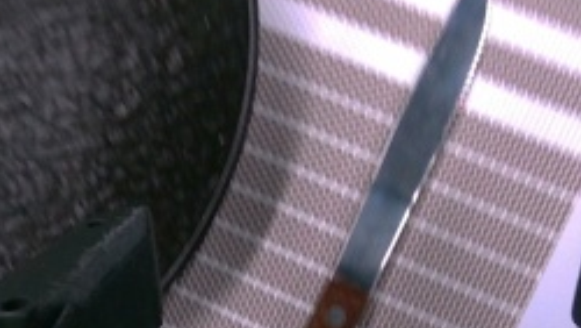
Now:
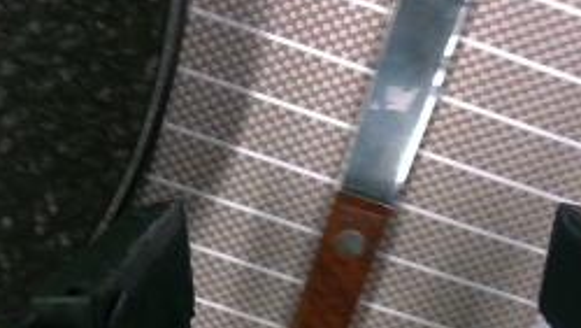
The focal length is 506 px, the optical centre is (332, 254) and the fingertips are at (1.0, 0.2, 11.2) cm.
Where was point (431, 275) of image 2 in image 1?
out of view
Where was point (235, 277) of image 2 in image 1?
out of view
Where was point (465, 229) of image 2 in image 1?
[429, 322]
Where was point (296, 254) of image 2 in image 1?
[294, 326]
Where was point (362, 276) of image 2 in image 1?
out of view
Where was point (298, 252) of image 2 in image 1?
[296, 325]
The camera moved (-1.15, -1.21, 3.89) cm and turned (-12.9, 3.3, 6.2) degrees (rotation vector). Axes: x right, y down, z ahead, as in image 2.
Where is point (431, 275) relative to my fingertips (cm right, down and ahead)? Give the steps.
In image 1: out of view, so can't triangulate
Depth by eye ≈ 12.4 cm
Right of the camera = (x − centre x) × depth / focal length = (431 − 332) × 12.4 / 506 = 2.4 cm
Down from the camera = (y − centre y) × depth / focal length = (275 − 254) × 12.4 / 506 = 0.5 cm
Offset = (right, down, depth) − fingertips = (2.4, 0.5, 12.4) − (1.0, 0.2, 11.2) = (1.4, 0.3, 1.2) cm
Would the fingertips close on that exact spot? maybe
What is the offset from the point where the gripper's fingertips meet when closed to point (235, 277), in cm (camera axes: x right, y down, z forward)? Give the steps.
In image 1: out of view, so can't triangulate
Depth by eye ≈ 12.5 cm
Right of the camera = (x − centre x) × depth / focal length = (235 − 332) × 12.5 / 506 = -2.4 cm
Down from the camera = (y − centre y) × depth / focal length = (277 − 254) × 12.5 / 506 = 0.6 cm
Offset = (right, down, depth) − fingertips = (-2.4, 0.6, 12.5) − (1.0, 0.2, 11.2) = (-3.4, 0.4, 1.3) cm
Would the fingertips close on that exact spot? maybe
